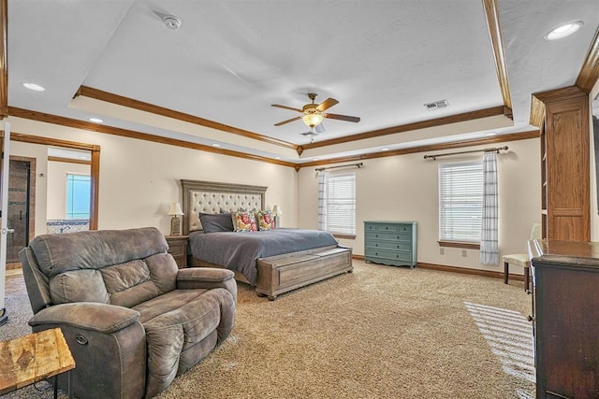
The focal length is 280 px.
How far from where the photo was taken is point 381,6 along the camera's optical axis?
2.12 meters

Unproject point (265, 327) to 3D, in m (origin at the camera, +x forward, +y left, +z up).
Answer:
(2.83, 0.34, -1.27)

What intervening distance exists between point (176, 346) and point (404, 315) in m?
2.38

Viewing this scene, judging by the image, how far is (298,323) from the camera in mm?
2918

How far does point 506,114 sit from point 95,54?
513 cm

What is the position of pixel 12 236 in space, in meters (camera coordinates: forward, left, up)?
(5.34, 5.38, -0.70)

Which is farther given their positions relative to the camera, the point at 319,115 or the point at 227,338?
the point at 319,115

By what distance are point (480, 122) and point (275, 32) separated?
3.70 metres

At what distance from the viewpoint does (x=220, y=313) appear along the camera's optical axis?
229cm

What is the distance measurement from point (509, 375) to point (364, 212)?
15.2ft

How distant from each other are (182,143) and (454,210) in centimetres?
527

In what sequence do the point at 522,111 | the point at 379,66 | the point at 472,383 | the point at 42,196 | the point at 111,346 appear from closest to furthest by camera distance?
the point at 111,346, the point at 472,383, the point at 379,66, the point at 522,111, the point at 42,196

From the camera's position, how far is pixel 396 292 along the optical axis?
4020 mm

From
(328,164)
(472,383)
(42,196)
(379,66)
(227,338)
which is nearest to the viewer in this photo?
(472,383)

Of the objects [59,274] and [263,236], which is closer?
[59,274]

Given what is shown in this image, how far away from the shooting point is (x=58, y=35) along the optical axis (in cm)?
211

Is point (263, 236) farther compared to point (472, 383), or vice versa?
point (263, 236)

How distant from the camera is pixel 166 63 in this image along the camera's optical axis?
9.77 ft

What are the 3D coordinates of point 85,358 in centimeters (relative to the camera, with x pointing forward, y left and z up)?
(163, 122, -91)

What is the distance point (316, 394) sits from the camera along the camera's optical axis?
1809mm

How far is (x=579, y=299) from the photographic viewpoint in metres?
1.26

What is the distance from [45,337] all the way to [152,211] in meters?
3.87

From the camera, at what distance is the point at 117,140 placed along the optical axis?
4578 mm
